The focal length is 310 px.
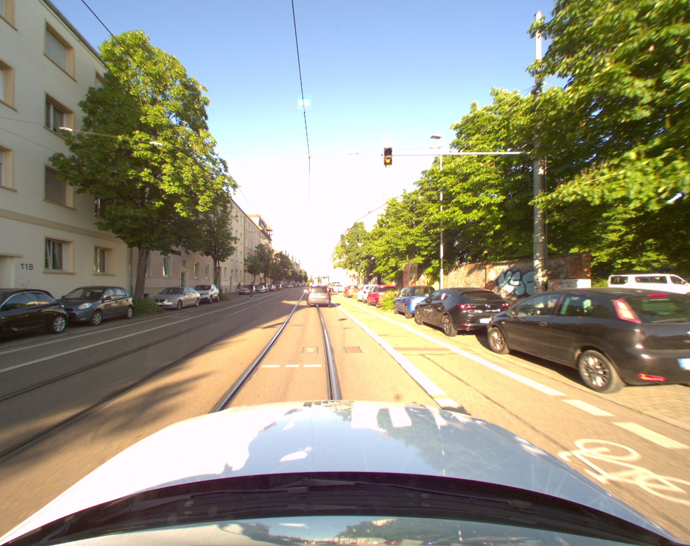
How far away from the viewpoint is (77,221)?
1479cm

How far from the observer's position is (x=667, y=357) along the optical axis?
4299 millimetres

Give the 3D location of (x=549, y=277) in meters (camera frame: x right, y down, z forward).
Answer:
(6.88, 0.19, 11.02)

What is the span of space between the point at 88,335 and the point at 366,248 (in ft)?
82.6

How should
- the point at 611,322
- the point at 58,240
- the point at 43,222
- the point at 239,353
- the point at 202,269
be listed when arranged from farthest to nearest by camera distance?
the point at 202,269 > the point at 58,240 > the point at 43,222 > the point at 239,353 > the point at 611,322

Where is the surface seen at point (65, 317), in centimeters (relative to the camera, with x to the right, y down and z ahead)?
(-939, 146, 978)

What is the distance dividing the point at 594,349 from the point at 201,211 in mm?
14973

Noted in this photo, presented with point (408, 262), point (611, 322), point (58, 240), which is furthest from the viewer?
point (408, 262)

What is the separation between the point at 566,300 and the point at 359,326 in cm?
655

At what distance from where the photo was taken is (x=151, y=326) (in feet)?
36.7

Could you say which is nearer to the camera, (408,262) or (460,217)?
(460,217)

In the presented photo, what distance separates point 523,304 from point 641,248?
6.79 metres

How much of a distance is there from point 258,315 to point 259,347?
8310mm

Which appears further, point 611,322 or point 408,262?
point 408,262

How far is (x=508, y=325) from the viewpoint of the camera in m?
6.77

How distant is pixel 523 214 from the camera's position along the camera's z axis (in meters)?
13.0

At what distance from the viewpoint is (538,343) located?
19.5 ft

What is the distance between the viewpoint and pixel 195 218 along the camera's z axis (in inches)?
663

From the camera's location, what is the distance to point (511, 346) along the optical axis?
682 cm

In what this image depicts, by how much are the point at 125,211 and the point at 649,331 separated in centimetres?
1659

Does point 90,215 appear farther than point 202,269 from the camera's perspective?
No

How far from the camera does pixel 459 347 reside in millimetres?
7713

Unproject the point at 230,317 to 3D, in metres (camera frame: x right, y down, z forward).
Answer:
(-5.29, 2.01, 13.86)
